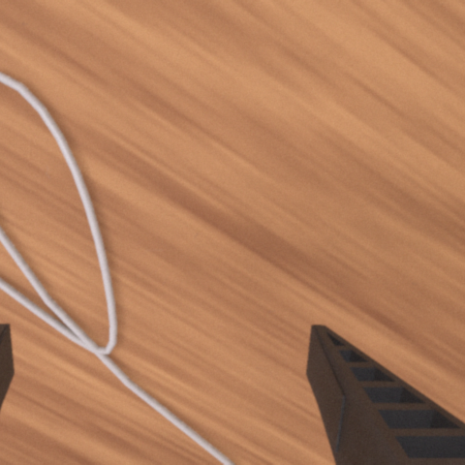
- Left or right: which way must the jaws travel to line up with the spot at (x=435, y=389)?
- Right, judging by the image.
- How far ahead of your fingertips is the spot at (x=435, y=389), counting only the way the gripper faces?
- Estimated 6.6 cm.
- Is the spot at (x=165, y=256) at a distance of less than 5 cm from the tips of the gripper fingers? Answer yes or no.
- no
